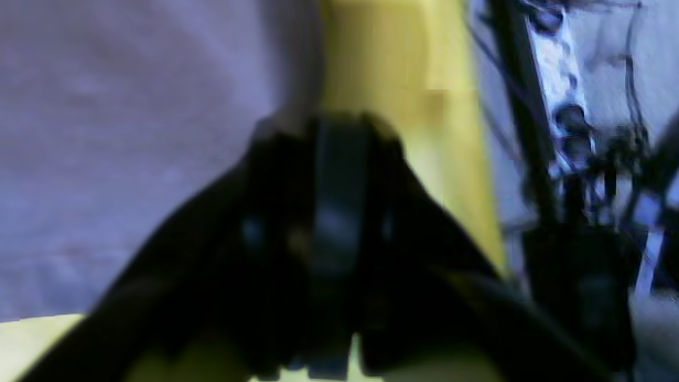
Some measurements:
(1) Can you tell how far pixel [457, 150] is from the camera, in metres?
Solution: 0.172
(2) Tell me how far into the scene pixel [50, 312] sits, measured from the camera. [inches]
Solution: 7.9
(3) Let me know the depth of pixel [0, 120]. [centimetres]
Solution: 18.5
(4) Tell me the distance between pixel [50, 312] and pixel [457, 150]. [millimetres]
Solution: 146
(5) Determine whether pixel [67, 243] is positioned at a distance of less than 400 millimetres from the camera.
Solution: yep
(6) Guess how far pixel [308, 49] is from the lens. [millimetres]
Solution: 170
